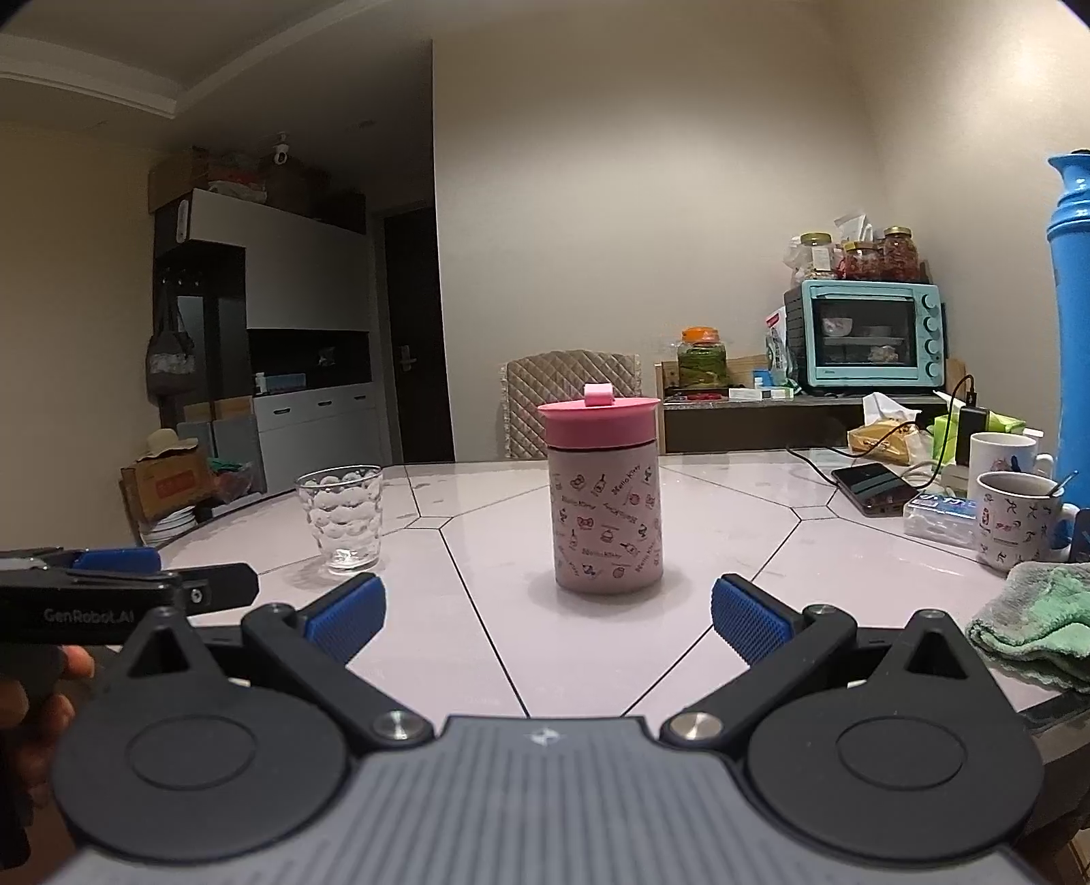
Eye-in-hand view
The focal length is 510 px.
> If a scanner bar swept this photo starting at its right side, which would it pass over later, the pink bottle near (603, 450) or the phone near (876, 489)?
the pink bottle
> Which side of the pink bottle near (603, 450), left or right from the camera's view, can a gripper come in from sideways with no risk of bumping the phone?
left
